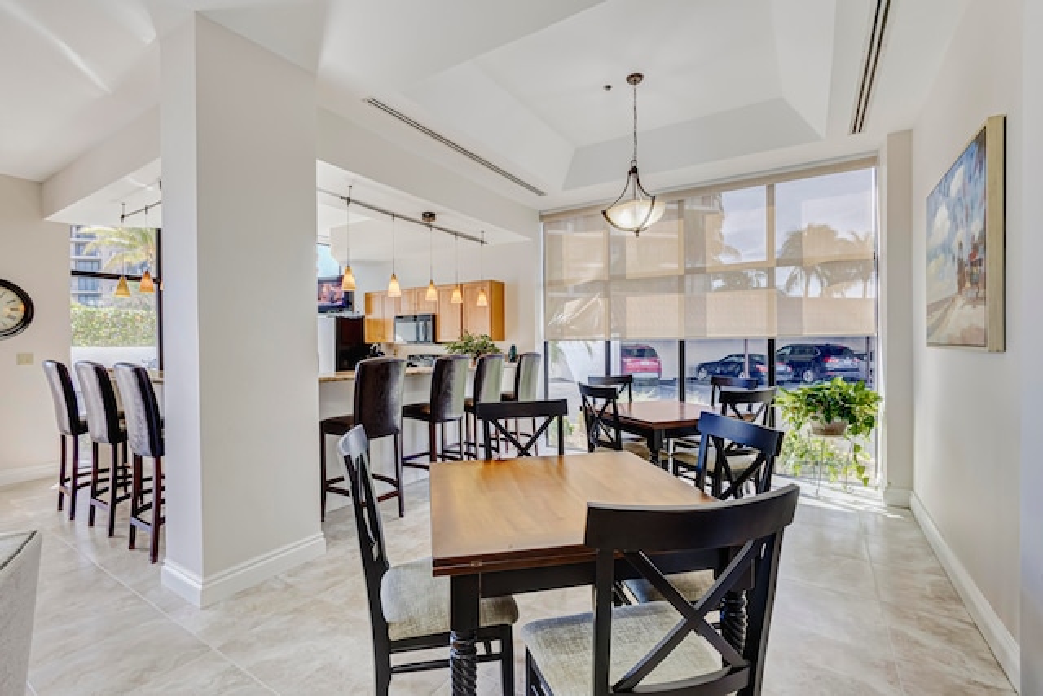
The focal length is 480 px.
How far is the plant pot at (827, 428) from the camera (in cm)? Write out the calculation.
Opposite edges: (811, 428), (846, 427)
Physical size ≈ 27.0 cm
Size in the image = √((846 − 811)² + (428 − 427)²) = 35 px
Distance = focal length × physical size / size in the image = 480 × 27.0 / 35 = 370.3 cm
